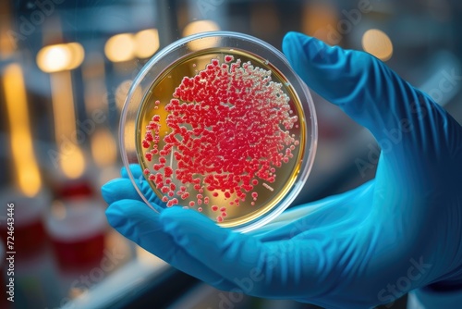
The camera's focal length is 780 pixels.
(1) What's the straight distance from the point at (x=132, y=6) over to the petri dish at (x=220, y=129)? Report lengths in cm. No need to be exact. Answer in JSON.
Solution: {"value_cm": 11}
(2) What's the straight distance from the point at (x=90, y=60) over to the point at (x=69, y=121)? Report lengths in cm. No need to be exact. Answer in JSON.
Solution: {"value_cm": 3}
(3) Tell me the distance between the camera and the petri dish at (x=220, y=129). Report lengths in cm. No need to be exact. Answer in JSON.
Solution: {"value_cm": 34}
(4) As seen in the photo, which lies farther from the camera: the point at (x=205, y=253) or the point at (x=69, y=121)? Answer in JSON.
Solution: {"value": "point at (x=69, y=121)"}
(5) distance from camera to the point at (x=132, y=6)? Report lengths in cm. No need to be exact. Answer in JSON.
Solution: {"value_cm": 42}
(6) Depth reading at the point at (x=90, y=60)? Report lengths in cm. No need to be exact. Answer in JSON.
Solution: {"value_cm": 41}
